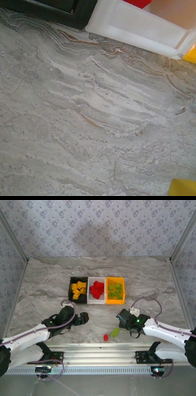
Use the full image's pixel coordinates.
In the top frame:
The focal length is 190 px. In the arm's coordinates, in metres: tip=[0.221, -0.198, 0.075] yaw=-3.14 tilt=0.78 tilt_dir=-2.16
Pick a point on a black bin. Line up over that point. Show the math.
Black bin: at (58, 12)
Where the gripper would land: (33, 176)
Error right in the image: about 0.002 m
Error up in the image: about 0.117 m
Image right, in the arm's axes = (cos(yaw), sin(yaw)) = (cos(-3.14), sin(-3.14)) = (-1.000, -0.002)
Image up, in the arm's axes = (-sin(yaw), cos(yaw)) = (0.002, -1.000)
Move = error right * image right + error up * image up = 0.002 * (-1.000, -0.002) + 0.117 * (0.002, -1.000) = (-0.002, -0.117) m
Goal = tip + move = (0.221, -0.198) + (-0.002, -0.117) = (0.219, -0.315) m
Length of the move = sqrt((-0.002)^2 + (-0.117)^2) = 0.117 m
Already lined up (within 0.02 m)? 0.117 >= 0.02, so no
